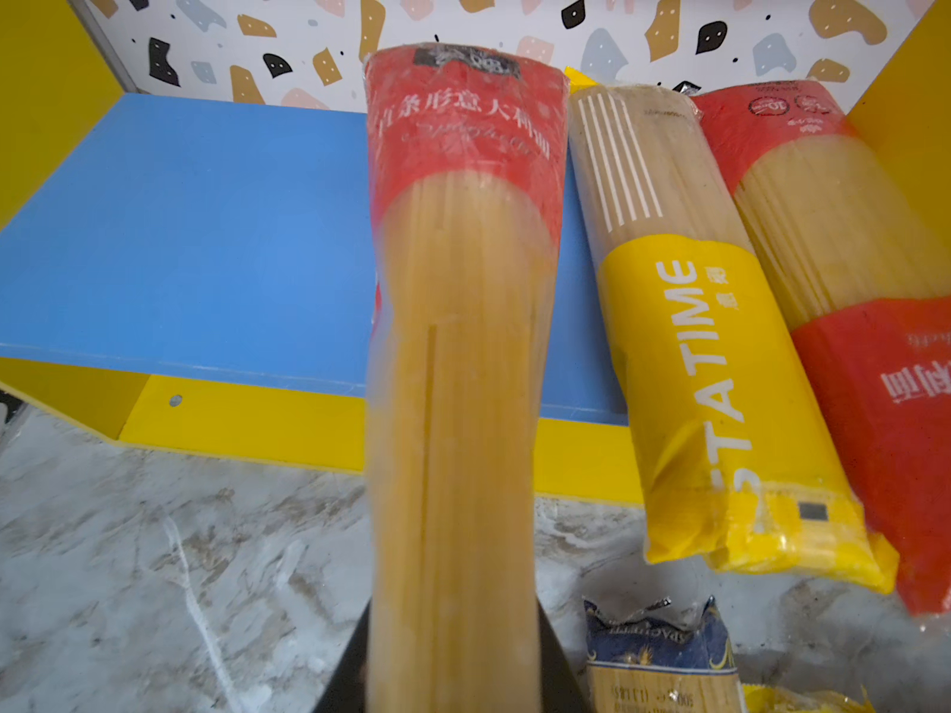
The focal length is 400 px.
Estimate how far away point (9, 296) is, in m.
0.204
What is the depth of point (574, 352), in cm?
18.9
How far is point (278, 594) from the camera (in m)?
0.270
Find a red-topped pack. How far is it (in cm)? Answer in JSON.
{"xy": [465, 107], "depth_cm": 11.5}
